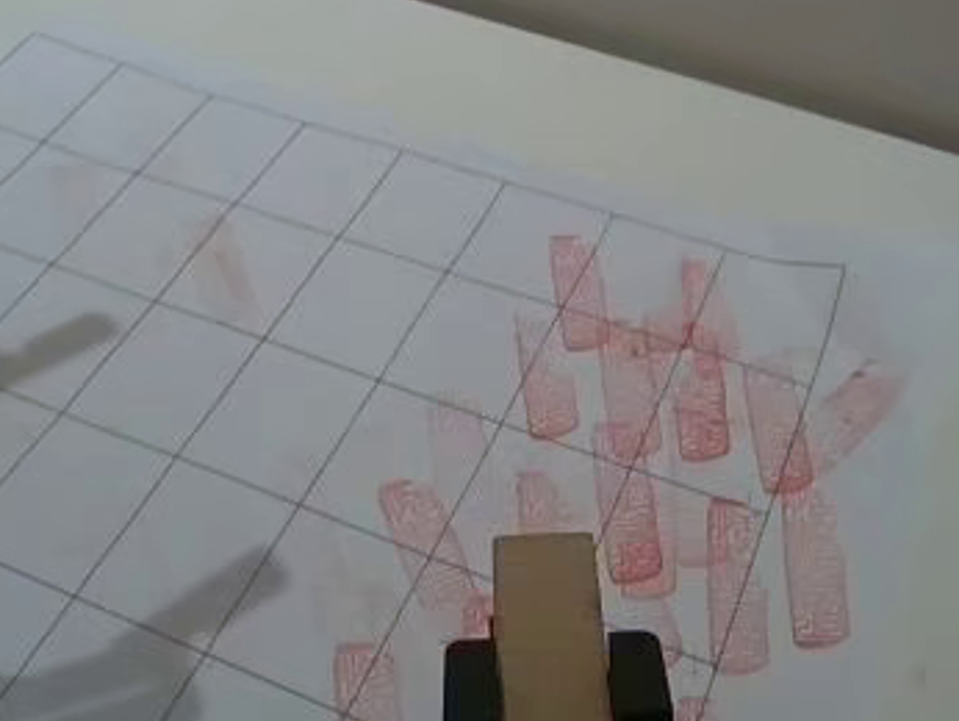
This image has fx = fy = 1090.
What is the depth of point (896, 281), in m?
0.294
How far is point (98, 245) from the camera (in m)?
0.294
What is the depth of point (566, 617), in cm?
16.8
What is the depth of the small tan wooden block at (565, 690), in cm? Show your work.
True size ≈ 1.5 cm
Endpoints: (502, 694), (605, 689)
Size in pixels = √((605 − 502)² + (694 − 689)²) = 103 px
Distance from the camera = focal length × true size ÷ size in pixels = 1090 × 1.5 ÷ 103 = 15.9 cm
